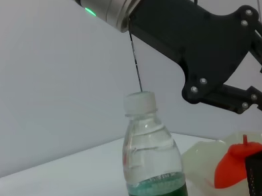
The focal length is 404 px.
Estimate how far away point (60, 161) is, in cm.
91.8
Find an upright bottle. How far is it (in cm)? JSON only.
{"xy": [157, 192], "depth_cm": 38.7}
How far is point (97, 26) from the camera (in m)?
0.95
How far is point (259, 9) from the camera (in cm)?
64.8
